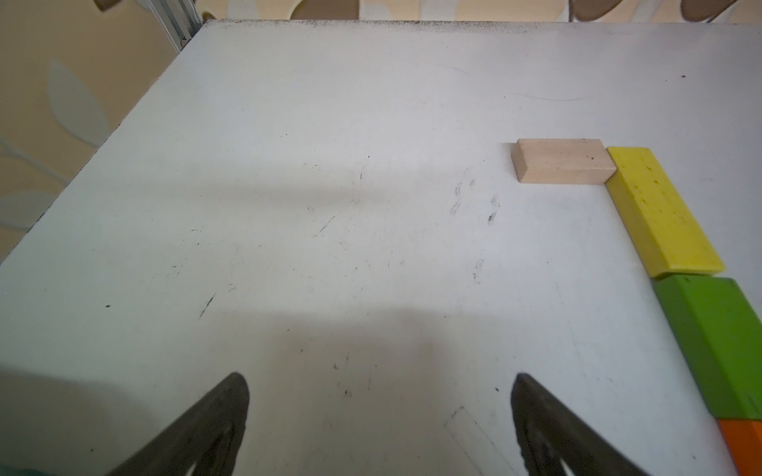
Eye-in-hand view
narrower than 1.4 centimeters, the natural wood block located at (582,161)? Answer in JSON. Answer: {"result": false}
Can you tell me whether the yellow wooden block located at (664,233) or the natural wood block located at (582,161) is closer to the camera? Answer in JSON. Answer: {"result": "yellow wooden block"}
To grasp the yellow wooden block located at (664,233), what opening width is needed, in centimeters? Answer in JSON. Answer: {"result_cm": 3.8}
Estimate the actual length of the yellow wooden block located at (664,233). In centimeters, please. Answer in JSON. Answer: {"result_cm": 9.0}
